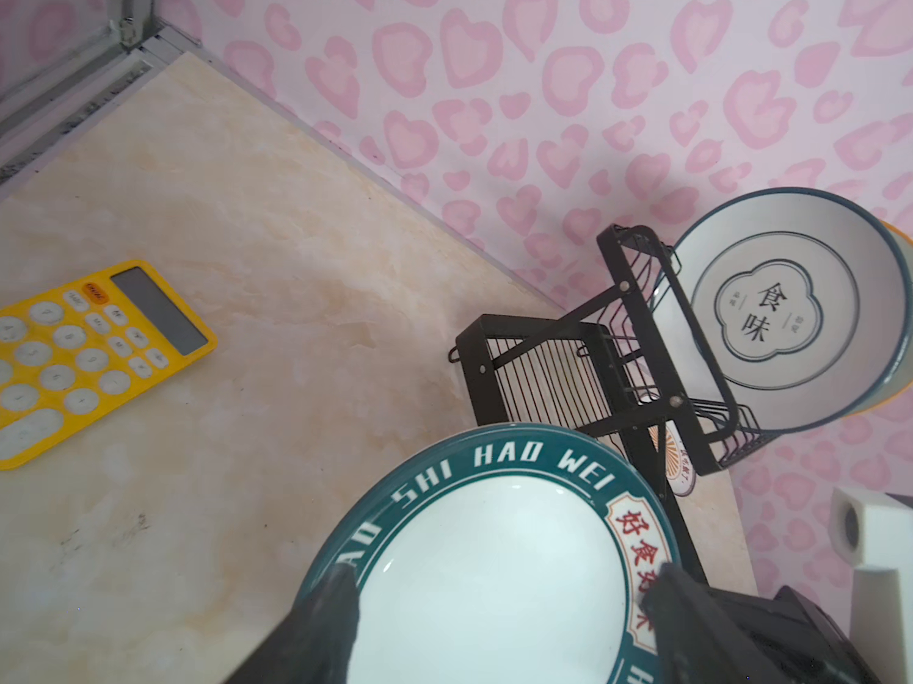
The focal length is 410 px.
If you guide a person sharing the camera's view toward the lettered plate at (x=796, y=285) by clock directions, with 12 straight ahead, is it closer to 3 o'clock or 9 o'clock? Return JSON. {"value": "3 o'clock"}
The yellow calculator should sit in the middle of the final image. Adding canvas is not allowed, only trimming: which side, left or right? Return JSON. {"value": "right"}
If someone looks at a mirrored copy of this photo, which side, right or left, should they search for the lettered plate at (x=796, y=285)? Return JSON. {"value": "left"}
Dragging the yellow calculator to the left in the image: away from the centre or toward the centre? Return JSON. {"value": "away from the centre"}
